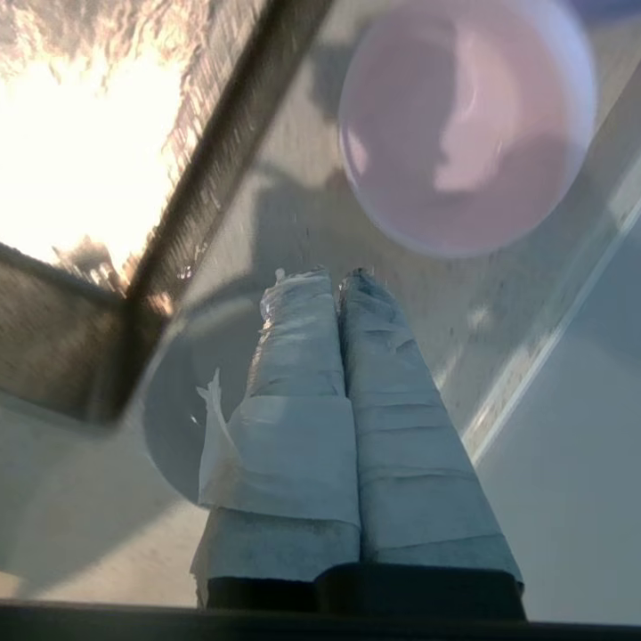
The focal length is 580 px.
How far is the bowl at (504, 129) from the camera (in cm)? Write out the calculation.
Real span ≈ 12.4 cm
Edge pixels: (339, 129), (594, 129)
Span in the image = 594 − 339 = 255 px
Depth = focal length × real span / span in the image = 580 × 12.4 / 255 = 28.2 cm
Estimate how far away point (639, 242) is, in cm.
29.5
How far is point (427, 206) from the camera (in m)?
0.280
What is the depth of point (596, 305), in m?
0.302
